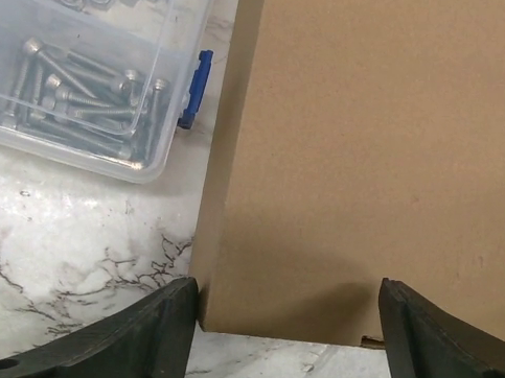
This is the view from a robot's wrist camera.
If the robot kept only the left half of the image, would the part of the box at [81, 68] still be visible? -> yes
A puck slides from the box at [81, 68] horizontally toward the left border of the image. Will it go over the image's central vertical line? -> no
